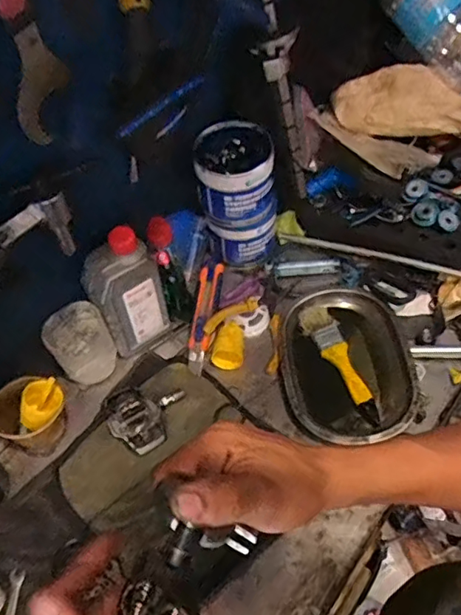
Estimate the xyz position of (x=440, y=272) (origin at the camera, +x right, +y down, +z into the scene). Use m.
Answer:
(0.283, -0.048, 0.718)

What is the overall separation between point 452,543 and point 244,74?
53.0cm

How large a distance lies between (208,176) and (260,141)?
3.89 inches

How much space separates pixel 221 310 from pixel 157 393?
0.146m

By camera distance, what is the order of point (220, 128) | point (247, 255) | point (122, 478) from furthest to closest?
point (247, 255), point (220, 128), point (122, 478)

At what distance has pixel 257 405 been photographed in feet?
2.237

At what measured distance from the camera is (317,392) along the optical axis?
0.689 m

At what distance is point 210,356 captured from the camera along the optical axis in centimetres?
70.3

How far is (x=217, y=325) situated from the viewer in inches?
28.36

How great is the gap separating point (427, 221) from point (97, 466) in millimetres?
541

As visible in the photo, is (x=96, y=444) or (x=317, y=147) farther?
(x=317, y=147)

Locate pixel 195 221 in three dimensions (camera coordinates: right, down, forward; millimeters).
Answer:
(-48, -117, 734)

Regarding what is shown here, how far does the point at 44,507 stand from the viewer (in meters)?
0.643

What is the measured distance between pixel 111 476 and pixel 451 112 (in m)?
0.696

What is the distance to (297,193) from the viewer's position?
78.7 cm

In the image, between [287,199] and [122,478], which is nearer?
[122,478]

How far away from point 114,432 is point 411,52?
28.19 inches

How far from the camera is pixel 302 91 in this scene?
752 mm

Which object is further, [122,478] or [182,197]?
[182,197]

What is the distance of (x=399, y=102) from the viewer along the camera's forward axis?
80.4 cm

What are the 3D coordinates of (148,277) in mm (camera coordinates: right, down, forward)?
(-98, -36, 641)

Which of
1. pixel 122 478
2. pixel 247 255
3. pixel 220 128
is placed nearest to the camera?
pixel 122 478

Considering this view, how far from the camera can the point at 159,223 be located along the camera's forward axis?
627 millimetres
